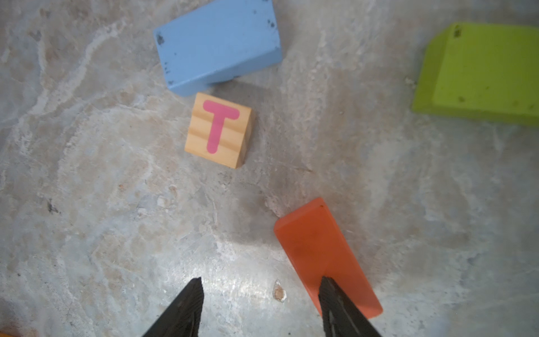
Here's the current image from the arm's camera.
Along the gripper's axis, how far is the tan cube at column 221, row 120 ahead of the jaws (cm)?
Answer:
approximately 4 centimeters
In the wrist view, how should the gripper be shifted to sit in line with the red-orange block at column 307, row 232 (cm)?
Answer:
2 centimeters to the right and 3 centimeters up
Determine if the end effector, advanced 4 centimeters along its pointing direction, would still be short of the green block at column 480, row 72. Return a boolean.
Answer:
false
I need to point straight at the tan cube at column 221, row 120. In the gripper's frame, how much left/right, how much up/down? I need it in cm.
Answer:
2 centimeters to the left and 7 centimeters up
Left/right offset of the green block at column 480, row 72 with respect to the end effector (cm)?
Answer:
9 centimeters to the right
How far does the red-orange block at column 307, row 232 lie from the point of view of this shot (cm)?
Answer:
approximately 9 centimeters
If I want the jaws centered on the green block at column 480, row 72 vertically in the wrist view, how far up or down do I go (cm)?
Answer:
9 centimeters up
